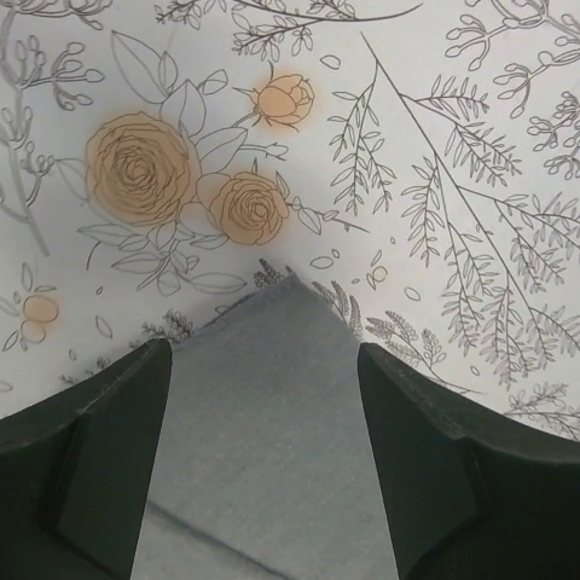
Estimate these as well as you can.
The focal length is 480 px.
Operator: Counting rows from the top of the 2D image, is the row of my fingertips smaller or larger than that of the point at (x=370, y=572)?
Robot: smaller
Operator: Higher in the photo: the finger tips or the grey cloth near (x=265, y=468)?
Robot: the finger tips
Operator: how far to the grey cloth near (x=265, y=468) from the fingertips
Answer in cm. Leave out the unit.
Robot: 8.4
